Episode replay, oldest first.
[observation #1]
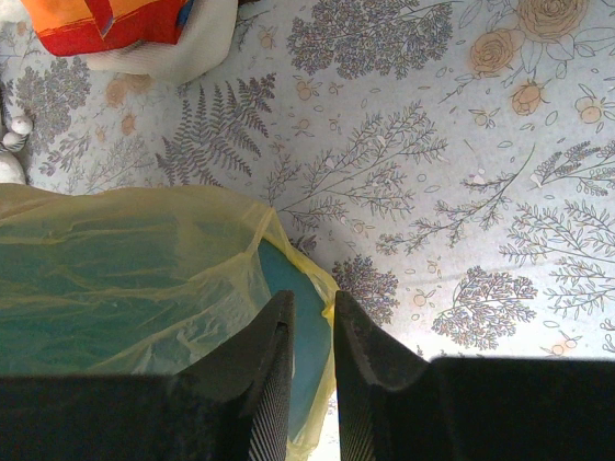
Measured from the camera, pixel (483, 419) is three centimetres away.
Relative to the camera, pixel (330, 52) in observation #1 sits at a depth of thirty-four centimetres.
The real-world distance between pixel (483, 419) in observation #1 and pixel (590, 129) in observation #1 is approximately twenty-nine centimetres.
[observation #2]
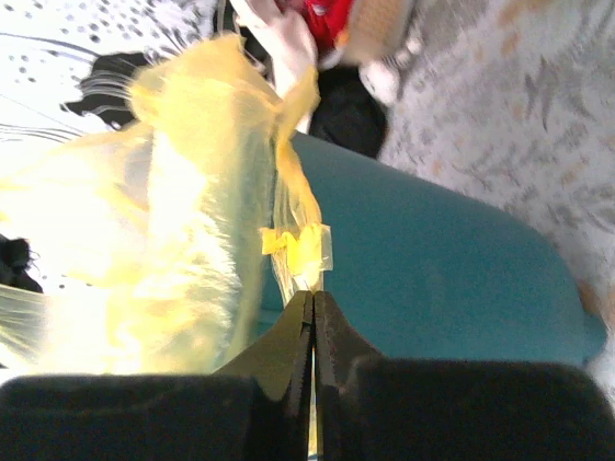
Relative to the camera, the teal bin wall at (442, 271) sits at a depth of twenty-three centimetres.
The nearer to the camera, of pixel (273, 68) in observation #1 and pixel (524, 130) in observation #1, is pixel (524, 130) in observation #1.
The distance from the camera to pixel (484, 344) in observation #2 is twenty-three centimetres.
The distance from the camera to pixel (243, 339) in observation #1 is ten centimetres.
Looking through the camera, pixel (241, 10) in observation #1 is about thirty-seven centimetres away.
